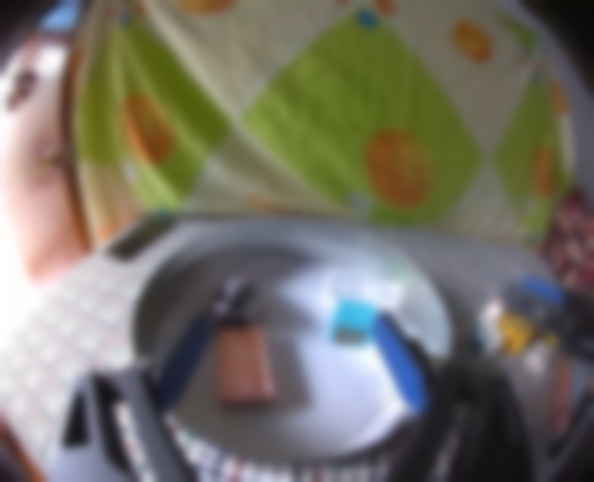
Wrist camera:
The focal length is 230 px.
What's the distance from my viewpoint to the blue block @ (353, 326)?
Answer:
18.4 centimeters.
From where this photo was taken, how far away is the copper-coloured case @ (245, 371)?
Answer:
15.5 centimeters.
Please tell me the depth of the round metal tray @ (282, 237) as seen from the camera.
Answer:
29.9 centimeters.
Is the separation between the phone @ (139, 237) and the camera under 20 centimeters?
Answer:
No.
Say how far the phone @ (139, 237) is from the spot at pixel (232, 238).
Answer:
22.7 centimeters.
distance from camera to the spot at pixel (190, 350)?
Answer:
8.4 centimeters.
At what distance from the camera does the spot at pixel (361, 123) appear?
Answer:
34.2 centimeters.
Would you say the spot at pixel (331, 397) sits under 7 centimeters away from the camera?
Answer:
No.
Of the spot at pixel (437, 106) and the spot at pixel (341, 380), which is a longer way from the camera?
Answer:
The spot at pixel (437, 106).
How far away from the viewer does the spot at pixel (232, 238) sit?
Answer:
27.8 centimeters.
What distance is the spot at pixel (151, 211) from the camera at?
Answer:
45.3 centimeters.
